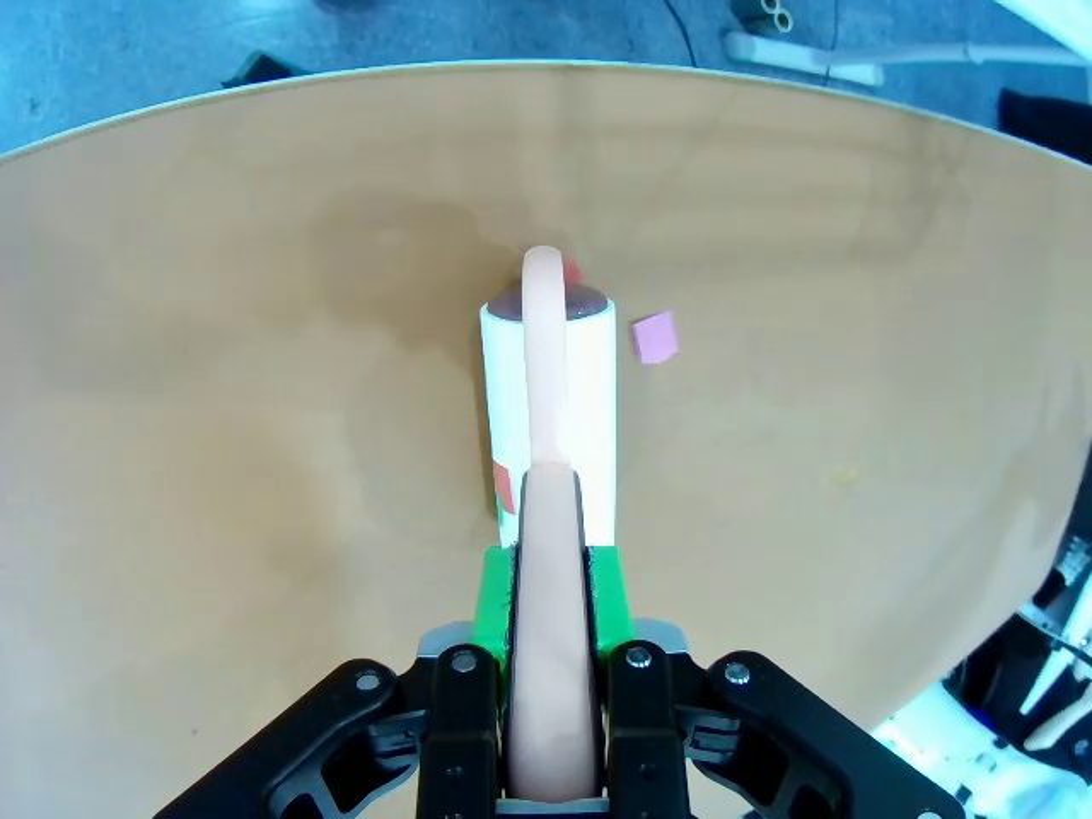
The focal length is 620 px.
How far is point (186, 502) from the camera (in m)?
0.20
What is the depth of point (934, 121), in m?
0.29
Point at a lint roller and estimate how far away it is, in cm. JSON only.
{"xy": [589, 401], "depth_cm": 19.1}
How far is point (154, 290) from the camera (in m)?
0.17
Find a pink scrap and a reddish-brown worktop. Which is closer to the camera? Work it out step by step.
Pink scrap: pixel (657, 335), depth ≈ 25.8 cm
Reddish-brown worktop: pixel (258, 429), depth ≈ 20.5 cm
Comparison: 20.5 < 25.8
Closer to the camera: reddish-brown worktop
